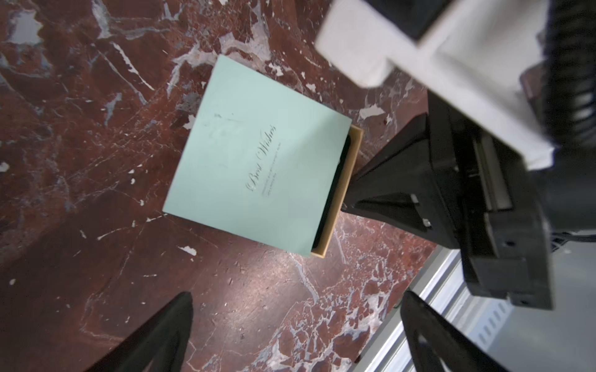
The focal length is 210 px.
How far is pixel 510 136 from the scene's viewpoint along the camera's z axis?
0.07 metres

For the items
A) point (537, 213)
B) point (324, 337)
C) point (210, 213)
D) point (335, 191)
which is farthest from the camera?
point (324, 337)

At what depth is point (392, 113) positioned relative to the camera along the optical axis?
20.3 centimetres

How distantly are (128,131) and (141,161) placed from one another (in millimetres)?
20

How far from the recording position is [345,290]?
19.4 centimetres

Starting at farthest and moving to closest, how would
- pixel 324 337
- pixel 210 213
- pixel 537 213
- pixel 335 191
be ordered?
pixel 324 337
pixel 335 191
pixel 210 213
pixel 537 213

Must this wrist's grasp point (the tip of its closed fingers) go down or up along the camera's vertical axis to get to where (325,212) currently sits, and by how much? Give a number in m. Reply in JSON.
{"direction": "up", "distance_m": 0.031}

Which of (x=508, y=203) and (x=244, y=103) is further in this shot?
(x=244, y=103)

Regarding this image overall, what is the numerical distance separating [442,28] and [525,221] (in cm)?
5.9

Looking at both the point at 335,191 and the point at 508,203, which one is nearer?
the point at 508,203

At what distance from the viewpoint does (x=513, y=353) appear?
0.26 m

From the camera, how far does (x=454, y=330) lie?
0.230ft

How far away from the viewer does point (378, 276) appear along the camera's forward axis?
20.4cm

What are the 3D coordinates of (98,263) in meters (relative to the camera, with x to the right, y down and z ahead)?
(-0.132, 0.049, 0.138)

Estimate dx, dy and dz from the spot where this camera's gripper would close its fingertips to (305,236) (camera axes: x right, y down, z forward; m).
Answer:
(0.006, -0.019, 0.041)

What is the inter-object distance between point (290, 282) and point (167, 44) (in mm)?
193

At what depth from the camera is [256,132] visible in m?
0.13

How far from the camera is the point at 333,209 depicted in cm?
15.2

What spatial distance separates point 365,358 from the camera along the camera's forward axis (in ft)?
0.67

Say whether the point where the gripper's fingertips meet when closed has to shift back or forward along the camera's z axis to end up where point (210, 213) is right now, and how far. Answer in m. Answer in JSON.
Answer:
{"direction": "forward", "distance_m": 0.030}

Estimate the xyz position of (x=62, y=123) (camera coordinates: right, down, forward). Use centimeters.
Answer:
(-14.7, -3.7, 13.1)

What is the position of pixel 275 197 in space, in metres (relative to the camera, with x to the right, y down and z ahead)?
(-0.013, 0.007, 0.133)

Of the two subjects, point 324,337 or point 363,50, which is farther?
point 324,337

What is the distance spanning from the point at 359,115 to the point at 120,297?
0.748 feet

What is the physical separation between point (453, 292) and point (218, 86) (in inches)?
11.79

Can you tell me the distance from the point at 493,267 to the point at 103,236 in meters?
0.21

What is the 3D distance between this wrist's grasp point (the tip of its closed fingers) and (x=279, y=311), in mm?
95
